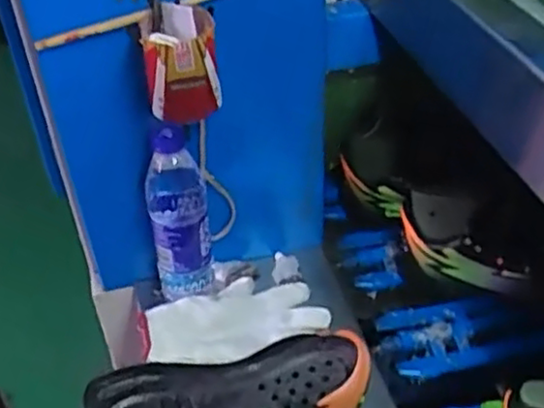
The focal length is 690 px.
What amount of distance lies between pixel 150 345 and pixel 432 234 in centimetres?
34.6

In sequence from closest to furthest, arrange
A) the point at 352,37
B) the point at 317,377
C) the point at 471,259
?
the point at 317,377 → the point at 352,37 → the point at 471,259

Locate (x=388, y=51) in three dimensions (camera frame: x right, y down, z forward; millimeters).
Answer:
(114, -149, 679)

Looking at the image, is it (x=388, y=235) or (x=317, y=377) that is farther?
(x=388, y=235)

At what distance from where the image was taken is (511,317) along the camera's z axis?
31.07 inches

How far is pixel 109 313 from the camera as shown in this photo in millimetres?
891

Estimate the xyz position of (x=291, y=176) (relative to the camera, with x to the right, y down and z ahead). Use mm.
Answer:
(24, -33, 841)

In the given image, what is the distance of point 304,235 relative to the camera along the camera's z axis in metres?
0.857

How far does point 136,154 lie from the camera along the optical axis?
0.747 metres

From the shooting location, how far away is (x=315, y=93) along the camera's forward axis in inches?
30.28

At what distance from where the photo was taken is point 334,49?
2.350 ft

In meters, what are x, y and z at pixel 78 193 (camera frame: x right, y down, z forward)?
(-0.224, -0.012, 0.794)

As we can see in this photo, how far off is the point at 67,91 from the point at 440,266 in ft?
1.524

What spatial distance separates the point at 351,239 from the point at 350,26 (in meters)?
0.314

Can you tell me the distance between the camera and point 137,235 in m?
0.806

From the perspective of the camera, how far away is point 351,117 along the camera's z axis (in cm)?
82.8

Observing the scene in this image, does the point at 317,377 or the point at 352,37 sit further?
the point at 352,37

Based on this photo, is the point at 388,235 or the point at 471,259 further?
the point at 388,235

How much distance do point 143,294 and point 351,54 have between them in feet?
1.211

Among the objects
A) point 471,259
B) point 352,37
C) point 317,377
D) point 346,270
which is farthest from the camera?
point 346,270

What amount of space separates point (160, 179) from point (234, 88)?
0.542ft

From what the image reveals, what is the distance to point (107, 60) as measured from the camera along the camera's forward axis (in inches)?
26.81

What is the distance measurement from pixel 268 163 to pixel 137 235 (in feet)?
0.595
